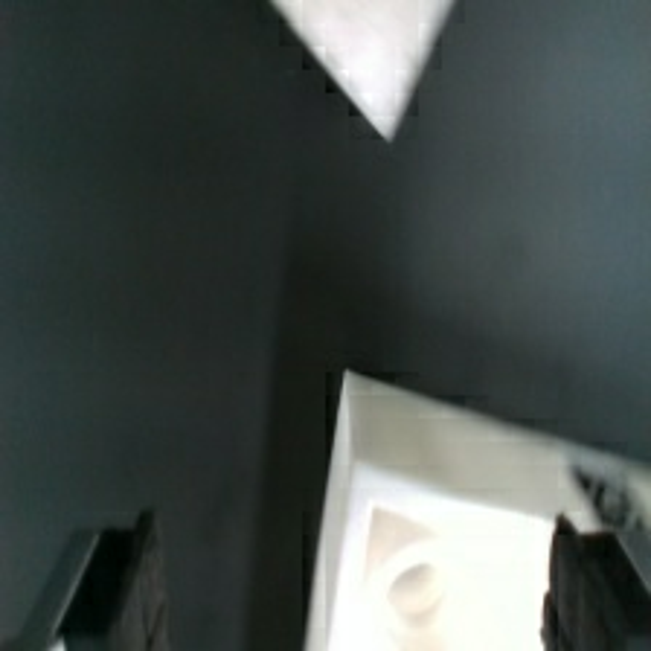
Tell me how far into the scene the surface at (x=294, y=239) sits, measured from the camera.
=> The camera is 13.2 centimetres from the surface at (x=294, y=239).
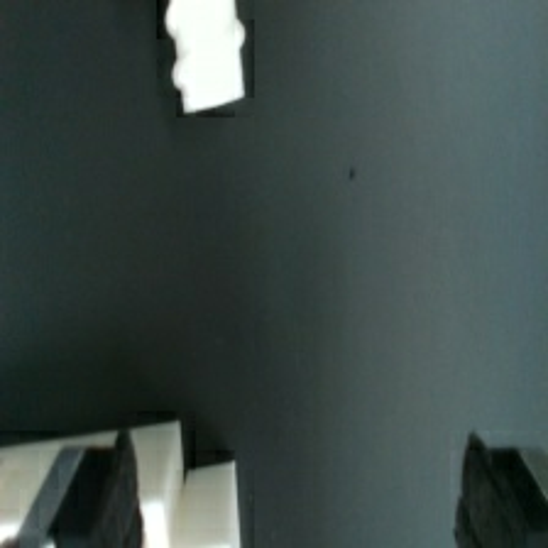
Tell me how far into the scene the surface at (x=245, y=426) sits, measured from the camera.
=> The camera is 16.4 centimetres from the surface at (x=245, y=426).
